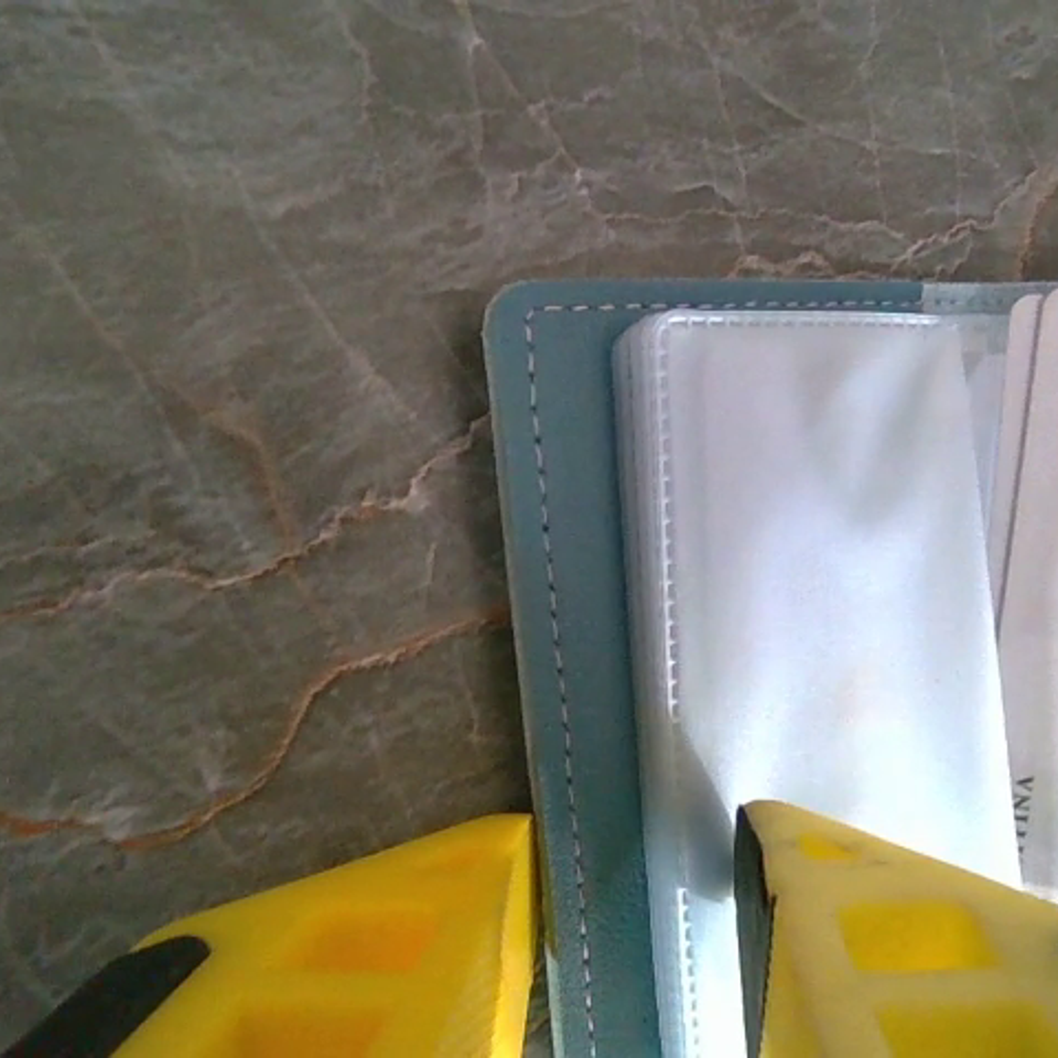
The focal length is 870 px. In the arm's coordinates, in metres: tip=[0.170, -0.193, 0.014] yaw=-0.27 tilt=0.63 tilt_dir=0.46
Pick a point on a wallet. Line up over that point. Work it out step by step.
Wallet: at (567, 660)
Going straight down, the gripper lands at: (633, 851)
Gap right in the picture ≈ -0.007 m
Gap up in the picture ≈ 0.021 m
Picture right, in the arm's axes = (cos(yaw), sin(yaw)) = (cos(-0.27), sin(-0.27)) = (0.964, -0.267)
Picture up, in the arm's axes = (-sin(yaw), cos(yaw)) = (0.267, 0.964)
Move = gap right × picture right + gap up × picture up = -0.007 × (0.964, -0.267) + 0.021 × (0.267, 0.964) = (-0.001, 0.022) m
Goal = tip + move = (0.170, -0.193) + (-0.001, 0.022) = (0.169, -0.171) m
Distance to move = √((-0.001)² + 0.022²) = 0.022 m
Lined up before moving (within 0.02 m)? 0.022 ≥ 0.02, so no
